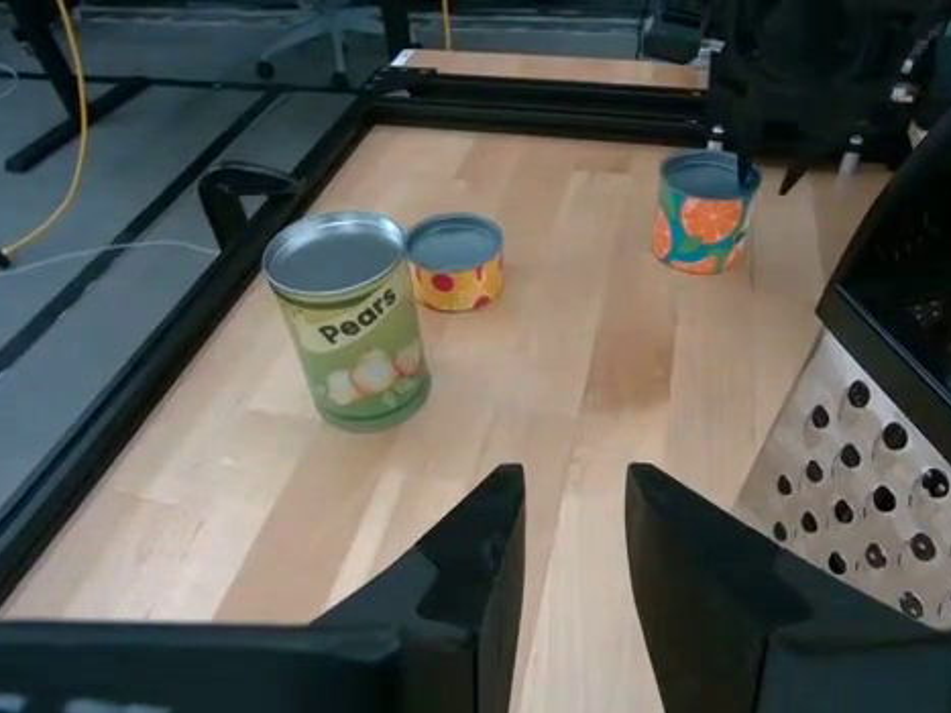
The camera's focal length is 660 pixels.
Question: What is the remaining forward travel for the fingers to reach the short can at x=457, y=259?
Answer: 31.3 cm more.

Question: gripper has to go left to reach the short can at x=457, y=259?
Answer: yes

